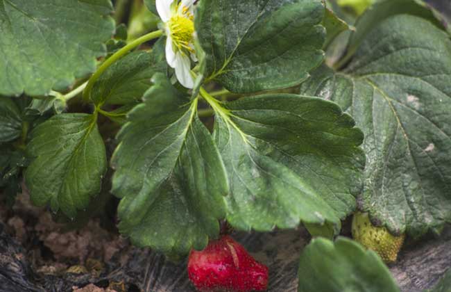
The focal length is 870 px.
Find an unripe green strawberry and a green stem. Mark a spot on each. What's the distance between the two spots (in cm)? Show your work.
Unripe green strawberry: at (376, 238), depth ~ 30.7 cm
Green stem: at (117, 58), depth ~ 28.2 cm
Offset in the image plane ~ 10.7 cm
Depth offset = 30.7 - 28.2 = 2.5 cm
Straight-line distance = sqrt(offset in the image plane**2 + depth offset**2) = sqrt(10.7**2 + 2.5**2) = 11.0 cm
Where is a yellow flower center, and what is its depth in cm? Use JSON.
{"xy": [182, 30], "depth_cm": 28.5}
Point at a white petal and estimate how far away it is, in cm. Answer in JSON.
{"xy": [184, 71], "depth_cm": 28.4}
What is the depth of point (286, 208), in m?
0.263
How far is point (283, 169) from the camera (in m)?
0.275
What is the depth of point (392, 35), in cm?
33.5
